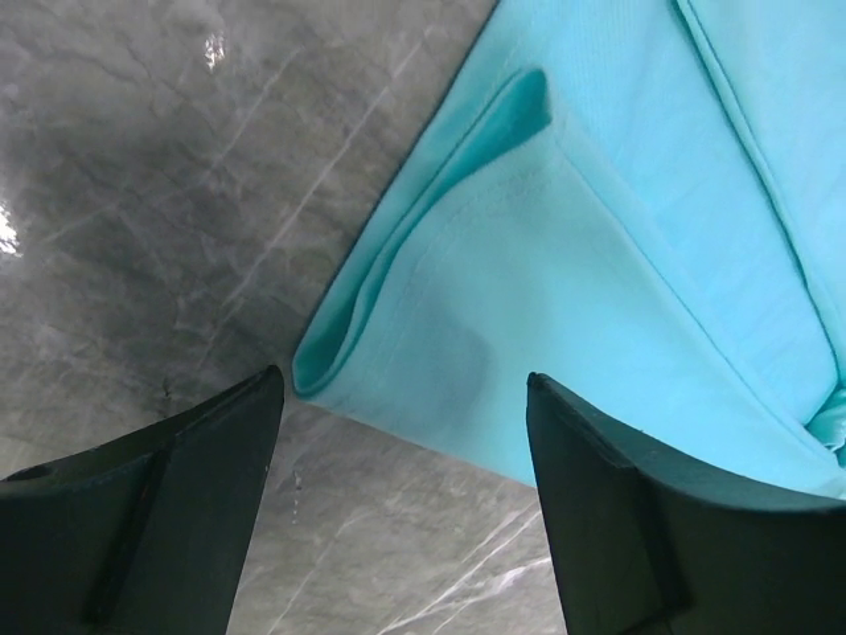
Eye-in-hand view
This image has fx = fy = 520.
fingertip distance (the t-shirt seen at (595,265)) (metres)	0.086
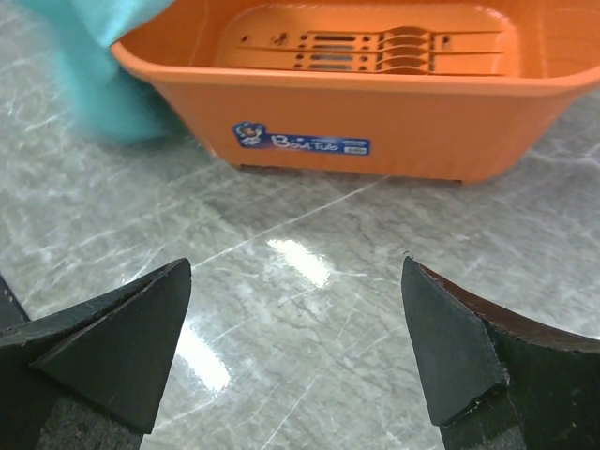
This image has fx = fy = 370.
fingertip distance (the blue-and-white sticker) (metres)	0.197
